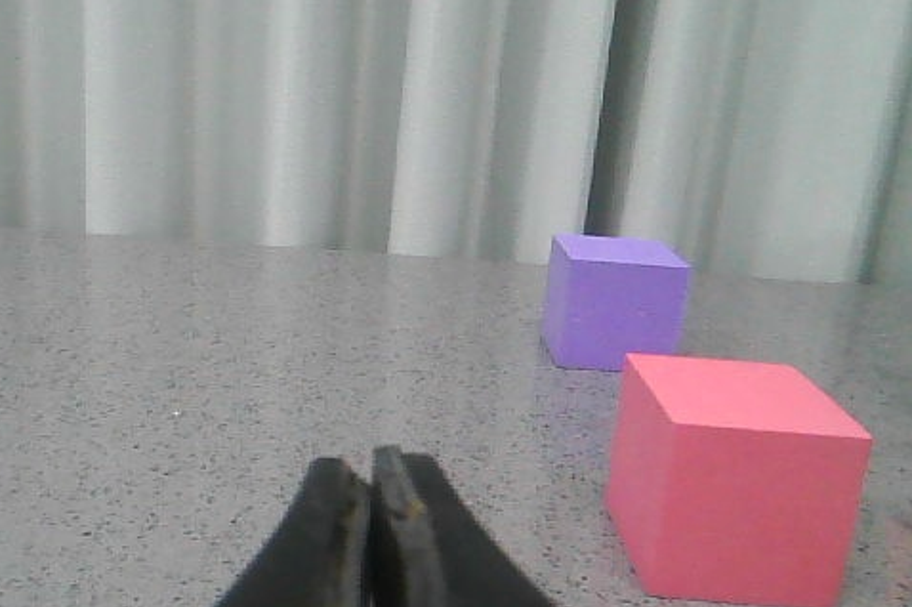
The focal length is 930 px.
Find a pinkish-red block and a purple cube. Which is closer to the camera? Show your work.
Pinkish-red block: at (737, 460), depth ≈ 28.2 cm
Purple cube: at (619, 291), depth ≈ 47.5 cm
Comparison: 28.2 < 47.5
Closer to the camera: pinkish-red block
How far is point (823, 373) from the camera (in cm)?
50.7
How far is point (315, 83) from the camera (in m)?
0.683
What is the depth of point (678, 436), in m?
0.281
